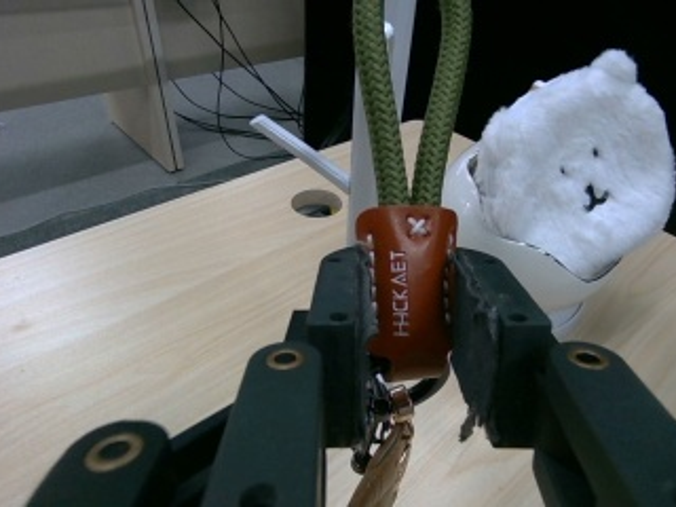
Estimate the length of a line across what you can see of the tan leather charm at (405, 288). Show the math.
True span ≈ 3.5 cm
Opposite edges: (405, 205), (405, 379)
Span in the image = 379 − 205 = 174 px
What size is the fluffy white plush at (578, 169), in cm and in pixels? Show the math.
True span ≈ 12.0 cm
Opposite edges: (526, 94), (632, 246)
Span in the image = √((632 − 526)² + (246 − 94)²) = 185 px
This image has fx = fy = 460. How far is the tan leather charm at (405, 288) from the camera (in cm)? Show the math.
Depth = focal length × true span ÷ span in the image = 460 × 3.5 ÷ 174 = 9.3 cm
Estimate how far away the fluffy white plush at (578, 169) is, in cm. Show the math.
Depth = focal length × true span ÷ span in the image = 460 × 12.0 ÷ 185 = 29.8 cm
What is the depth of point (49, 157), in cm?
167.1
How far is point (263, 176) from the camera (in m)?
0.477
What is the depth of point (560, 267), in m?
0.270
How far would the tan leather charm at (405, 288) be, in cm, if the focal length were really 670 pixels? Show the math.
Depth = focal length × true span ÷ span in the image = 670 × 3.5 ÷ 174 = 13.5 cm
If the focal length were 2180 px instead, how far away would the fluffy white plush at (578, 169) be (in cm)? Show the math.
Depth = focal length × true span ÷ span in the image = 2180 × 12.0 ÷ 185 = 141.4 cm
